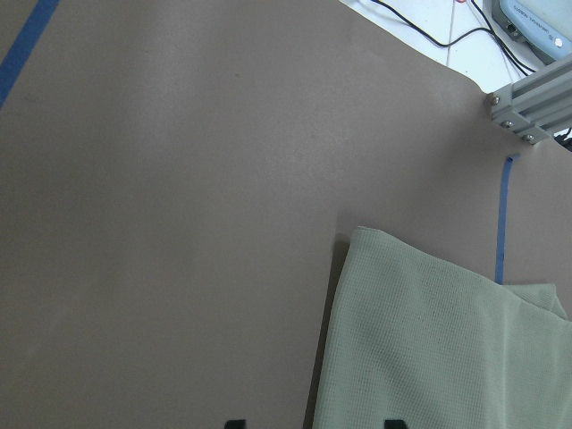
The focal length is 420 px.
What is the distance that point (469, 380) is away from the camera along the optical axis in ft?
1.044

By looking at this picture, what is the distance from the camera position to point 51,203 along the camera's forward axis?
0.225 meters

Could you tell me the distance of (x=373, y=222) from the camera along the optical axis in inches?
12.74

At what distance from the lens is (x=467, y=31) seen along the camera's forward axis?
0.614 meters

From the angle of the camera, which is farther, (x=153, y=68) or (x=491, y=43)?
(x=491, y=43)

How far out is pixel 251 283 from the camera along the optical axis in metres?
0.267

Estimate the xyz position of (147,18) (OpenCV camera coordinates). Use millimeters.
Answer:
(-91, -131, 274)

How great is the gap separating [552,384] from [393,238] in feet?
0.711

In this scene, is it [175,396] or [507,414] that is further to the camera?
[507,414]

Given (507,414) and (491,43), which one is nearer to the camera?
(507,414)

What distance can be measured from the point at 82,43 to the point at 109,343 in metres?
0.178

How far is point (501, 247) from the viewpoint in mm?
384

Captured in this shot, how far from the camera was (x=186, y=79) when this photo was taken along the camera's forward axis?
0.277m

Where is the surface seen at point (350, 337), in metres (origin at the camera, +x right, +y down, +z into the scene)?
(0.045, 0.084, 0.290)

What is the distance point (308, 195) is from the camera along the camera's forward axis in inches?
11.84

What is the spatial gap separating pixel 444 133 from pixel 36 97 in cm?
32.2

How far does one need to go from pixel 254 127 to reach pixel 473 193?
217mm

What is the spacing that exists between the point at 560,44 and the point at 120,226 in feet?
2.428

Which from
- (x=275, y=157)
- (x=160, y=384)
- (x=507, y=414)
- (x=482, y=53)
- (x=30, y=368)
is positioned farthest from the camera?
(x=482, y=53)

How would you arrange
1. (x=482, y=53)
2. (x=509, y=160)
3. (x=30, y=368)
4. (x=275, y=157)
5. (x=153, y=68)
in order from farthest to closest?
(x=482, y=53) > (x=509, y=160) > (x=275, y=157) > (x=153, y=68) > (x=30, y=368)

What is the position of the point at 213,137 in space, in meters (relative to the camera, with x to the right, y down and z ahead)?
(-0.049, -0.053, 0.276)

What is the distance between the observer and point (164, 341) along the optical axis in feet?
0.774

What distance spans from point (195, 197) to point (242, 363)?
0.348ft
